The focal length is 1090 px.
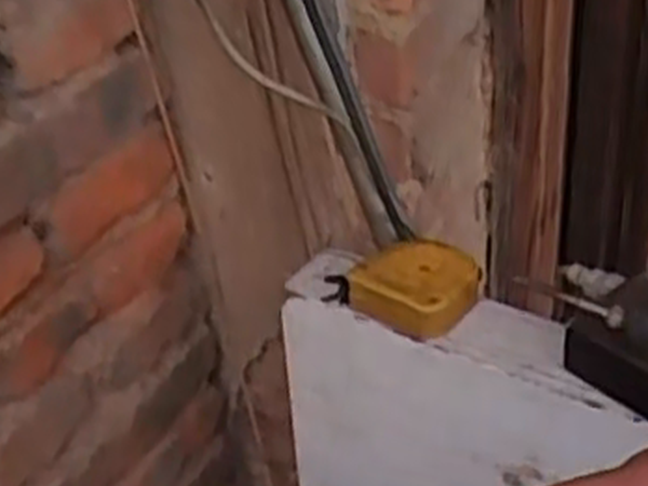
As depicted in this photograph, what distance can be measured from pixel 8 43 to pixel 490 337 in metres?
0.354

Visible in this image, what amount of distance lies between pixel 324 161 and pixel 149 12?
0.167m

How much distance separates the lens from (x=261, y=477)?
1.133 m

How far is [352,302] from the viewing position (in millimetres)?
703

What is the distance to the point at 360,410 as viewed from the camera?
2.497 ft

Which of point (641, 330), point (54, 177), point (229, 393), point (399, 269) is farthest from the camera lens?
point (229, 393)

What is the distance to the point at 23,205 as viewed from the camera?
74.7 cm

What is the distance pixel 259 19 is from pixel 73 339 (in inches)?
10.71

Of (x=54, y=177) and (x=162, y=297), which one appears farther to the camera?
(x=162, y=297)

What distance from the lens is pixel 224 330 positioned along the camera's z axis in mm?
989

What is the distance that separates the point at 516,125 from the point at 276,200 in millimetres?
233

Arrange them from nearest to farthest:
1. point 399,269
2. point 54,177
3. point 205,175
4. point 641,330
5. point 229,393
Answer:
point 641,330 → point 399,269 → point 54,177 → point 205,175 → point 229,393

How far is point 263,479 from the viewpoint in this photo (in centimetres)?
113.3

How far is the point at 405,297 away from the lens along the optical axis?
2.218ft

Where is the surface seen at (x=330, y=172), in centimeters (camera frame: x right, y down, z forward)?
(0.5, -5.3, 82.2)

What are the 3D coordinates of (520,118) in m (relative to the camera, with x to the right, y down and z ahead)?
(0.174, -0.110, 0.949)

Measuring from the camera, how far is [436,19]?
0.822 meters

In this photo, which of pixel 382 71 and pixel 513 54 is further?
pixel 513 54

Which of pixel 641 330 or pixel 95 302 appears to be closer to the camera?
pixel 641 330

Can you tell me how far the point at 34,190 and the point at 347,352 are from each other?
23.7 cm

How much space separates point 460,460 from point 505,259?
331 mm

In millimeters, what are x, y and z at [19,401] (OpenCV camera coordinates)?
(-212, 110, 790)

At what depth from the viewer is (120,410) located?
34.71 inches
